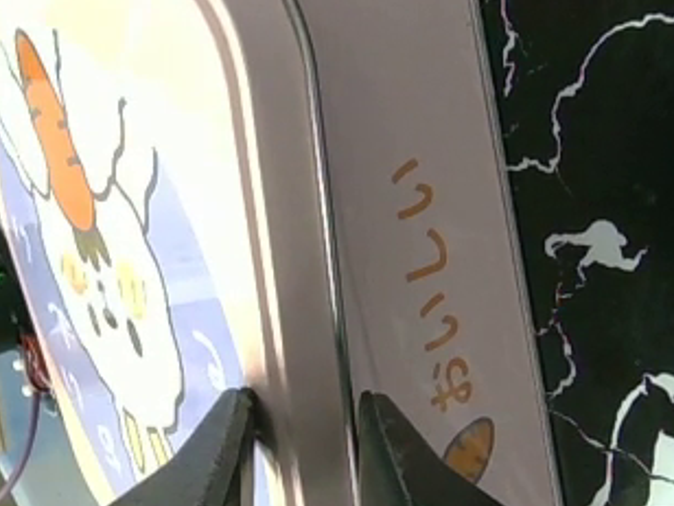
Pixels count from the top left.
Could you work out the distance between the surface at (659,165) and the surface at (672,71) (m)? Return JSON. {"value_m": 0.016}
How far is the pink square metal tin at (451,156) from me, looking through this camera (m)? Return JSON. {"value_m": 0.164}
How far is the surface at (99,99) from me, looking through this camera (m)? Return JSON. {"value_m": 0.168}
